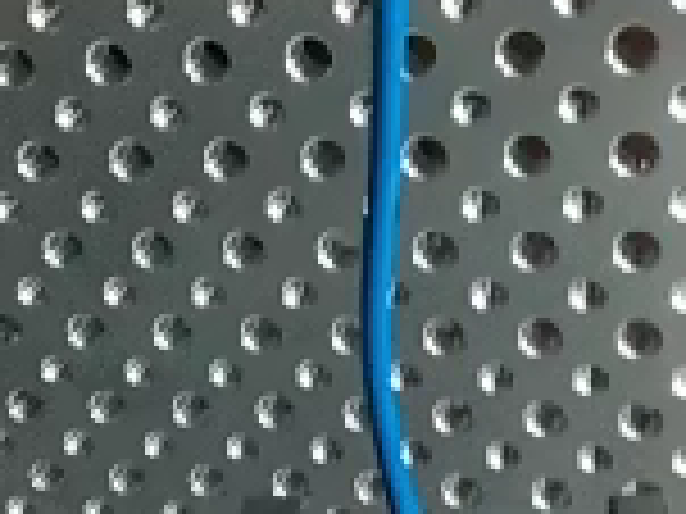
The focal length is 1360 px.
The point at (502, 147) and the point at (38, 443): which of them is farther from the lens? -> The point at (38, 443) sits farther back.
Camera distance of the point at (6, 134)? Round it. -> It's about 28 centimetres away.
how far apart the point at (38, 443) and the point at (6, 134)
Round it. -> Close to 8 centimetres.
